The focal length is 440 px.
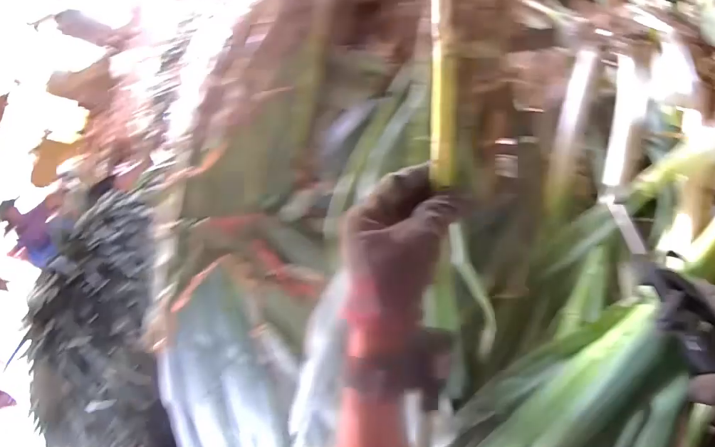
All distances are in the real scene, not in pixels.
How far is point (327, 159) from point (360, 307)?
0.315 meters

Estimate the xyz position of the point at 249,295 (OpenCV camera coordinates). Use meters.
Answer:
(-0.147, 0.091, 0.567)

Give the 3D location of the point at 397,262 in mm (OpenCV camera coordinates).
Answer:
(28, 27, 303)

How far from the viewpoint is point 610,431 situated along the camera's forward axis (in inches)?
12.53

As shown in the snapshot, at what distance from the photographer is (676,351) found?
31.5 centimetres

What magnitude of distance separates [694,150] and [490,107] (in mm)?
309

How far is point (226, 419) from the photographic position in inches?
24.57

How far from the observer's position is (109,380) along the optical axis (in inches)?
46.43

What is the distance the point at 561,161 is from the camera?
54.0cm

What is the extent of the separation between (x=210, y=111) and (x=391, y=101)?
0.277 metres

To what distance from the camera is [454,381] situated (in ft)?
1.533

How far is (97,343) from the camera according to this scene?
1222 mm

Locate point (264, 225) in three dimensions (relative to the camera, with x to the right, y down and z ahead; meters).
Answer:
(-0.123, 0.000, 0.571)

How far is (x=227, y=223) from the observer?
1.903 feet

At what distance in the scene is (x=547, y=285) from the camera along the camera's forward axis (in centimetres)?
48.6
